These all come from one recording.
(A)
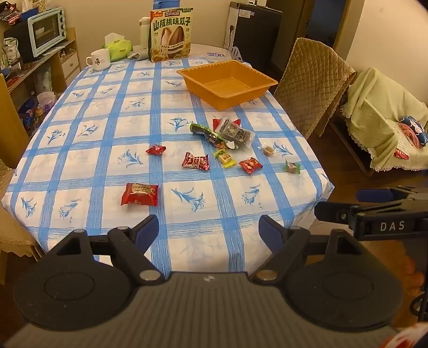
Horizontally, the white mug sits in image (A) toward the left.
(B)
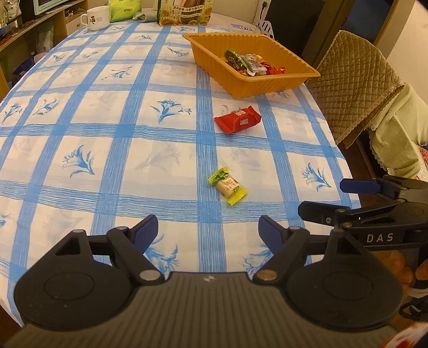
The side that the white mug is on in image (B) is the left.
